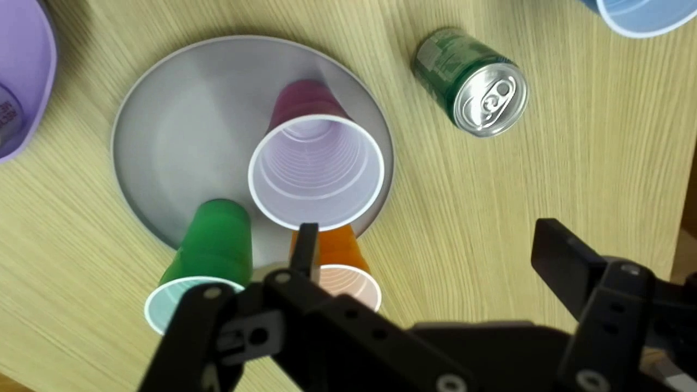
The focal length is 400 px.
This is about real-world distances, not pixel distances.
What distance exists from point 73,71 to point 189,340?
0.333 meters

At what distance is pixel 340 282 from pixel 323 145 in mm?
127

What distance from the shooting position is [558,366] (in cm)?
7.8

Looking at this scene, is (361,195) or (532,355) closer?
(532,355)

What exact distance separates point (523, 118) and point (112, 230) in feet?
1.454

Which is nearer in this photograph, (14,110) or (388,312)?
(14,110)

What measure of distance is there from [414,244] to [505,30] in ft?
0.836

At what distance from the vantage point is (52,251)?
43.1 centimetres

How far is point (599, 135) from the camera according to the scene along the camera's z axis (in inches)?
16.78

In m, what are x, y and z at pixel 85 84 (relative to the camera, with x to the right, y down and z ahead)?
(-0.223, -0.094, 0.335)

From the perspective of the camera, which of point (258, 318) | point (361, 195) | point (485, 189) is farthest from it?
point (485, 189)

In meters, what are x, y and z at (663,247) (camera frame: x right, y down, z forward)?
(0.431, 0.071, 0.553)

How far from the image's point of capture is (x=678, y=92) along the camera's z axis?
0.406 metres

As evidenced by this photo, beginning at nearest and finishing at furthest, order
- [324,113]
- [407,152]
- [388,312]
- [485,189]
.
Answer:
1. [324,113]
2. [407,152]
3. [485,189]
4. [388,312]

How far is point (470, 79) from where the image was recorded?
26.3 centimetres

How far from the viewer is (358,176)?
30.6cm

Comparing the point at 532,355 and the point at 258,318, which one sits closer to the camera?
the point at 532,355

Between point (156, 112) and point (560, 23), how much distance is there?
1.193ft

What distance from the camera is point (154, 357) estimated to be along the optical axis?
0.285ft

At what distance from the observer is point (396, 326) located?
8.9 cm

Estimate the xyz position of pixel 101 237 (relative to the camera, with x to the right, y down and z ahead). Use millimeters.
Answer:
(-269, 44, 429)

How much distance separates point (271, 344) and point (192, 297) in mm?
27

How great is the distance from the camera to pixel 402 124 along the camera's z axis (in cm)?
39.1
